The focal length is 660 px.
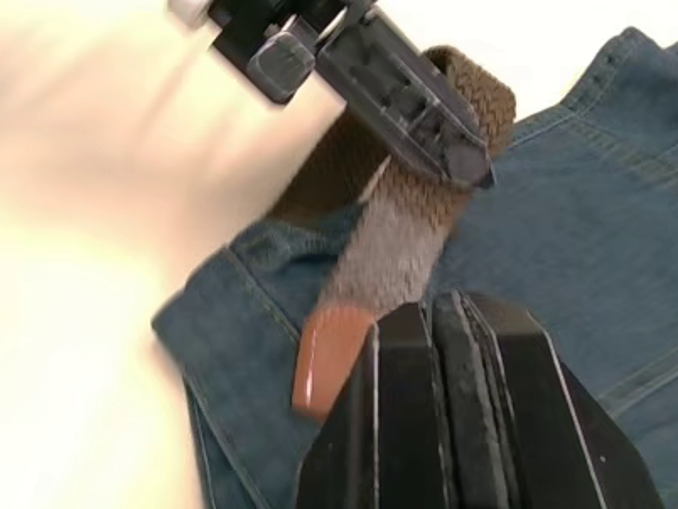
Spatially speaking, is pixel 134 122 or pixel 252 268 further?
pixel 134 122

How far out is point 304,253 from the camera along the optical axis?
26.2 centimetres

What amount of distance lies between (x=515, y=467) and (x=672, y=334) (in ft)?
0.702

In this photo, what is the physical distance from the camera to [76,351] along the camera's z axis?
0.919 feet

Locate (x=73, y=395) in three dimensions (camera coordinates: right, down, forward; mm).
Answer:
(-102, 55, 262)

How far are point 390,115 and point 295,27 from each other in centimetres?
4.0

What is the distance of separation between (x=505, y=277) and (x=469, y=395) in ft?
0.706

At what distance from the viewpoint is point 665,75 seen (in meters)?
0.354

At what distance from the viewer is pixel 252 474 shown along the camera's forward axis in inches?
8.16

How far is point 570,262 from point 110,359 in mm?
197

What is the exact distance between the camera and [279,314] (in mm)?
252

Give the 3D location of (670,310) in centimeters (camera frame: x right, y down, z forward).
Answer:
(13.2, 2.2, 25.1)

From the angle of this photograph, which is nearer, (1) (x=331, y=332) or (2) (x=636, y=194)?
(1) (x=331, y=332)

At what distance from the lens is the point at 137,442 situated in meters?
0.242

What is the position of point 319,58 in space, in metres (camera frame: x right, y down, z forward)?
(-0.006, -0.063, 0.219)

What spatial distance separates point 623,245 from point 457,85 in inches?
4.47

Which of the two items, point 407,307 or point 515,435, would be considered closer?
point 515,435

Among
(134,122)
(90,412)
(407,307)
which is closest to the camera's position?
(407,307)

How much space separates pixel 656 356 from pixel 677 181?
126 mm

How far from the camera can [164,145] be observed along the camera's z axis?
39.1cm

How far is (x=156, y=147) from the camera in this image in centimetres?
39.2

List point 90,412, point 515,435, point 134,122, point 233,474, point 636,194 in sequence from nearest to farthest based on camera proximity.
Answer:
point 515,435 → point 233,474 → point 90,412 → point 636,194 → point 134,122

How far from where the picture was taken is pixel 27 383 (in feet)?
0.883
